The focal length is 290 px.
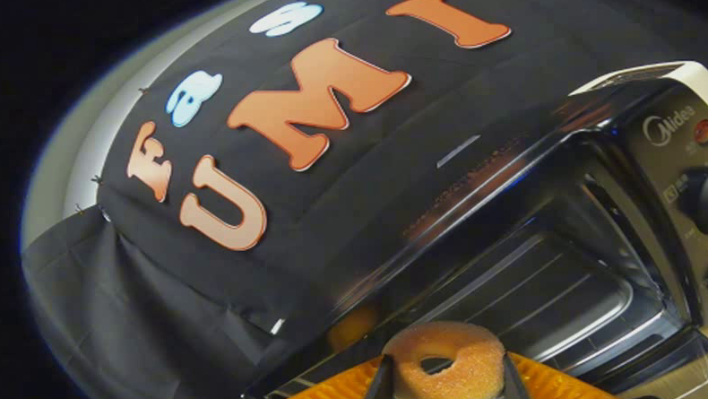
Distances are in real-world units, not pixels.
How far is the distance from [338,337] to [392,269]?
0.053 metres

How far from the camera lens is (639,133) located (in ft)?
0.198

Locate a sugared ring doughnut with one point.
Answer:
(446,366)

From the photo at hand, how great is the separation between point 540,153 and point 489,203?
1.14 inches

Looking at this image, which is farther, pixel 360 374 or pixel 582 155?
pixel 360 374

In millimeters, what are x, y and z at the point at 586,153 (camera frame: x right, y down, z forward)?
(79, -24, 78)

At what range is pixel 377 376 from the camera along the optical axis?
4.22 inches

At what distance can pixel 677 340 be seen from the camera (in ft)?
0.206

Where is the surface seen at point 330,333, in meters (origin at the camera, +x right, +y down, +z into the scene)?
(-0.016, 0.074, 0.129)

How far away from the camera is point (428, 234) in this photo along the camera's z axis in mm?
111

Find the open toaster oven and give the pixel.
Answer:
[547, 219]

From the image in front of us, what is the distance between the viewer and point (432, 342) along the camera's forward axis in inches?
5.15

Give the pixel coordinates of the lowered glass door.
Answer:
(699, 371)

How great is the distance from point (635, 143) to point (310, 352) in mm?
189

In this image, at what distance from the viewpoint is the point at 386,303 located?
116 mm

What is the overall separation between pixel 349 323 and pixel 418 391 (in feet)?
0.170

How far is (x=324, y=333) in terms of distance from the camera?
131 millimetres

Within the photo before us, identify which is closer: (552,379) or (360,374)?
(552,379)

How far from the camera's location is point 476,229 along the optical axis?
0.321 feet
